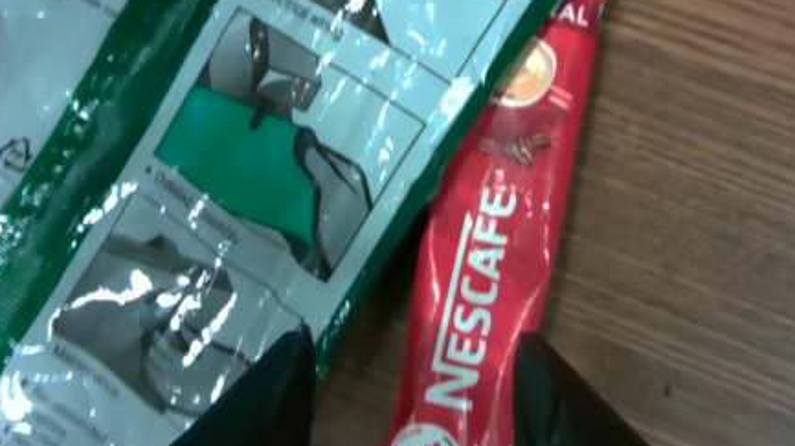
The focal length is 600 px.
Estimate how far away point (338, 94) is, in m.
0.13
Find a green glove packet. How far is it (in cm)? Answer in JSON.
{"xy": [199, 89], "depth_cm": 13.2}
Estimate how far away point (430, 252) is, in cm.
12.8
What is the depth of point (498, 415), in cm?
12.3
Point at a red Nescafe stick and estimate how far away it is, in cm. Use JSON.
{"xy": [465, 309], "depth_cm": 12.5}
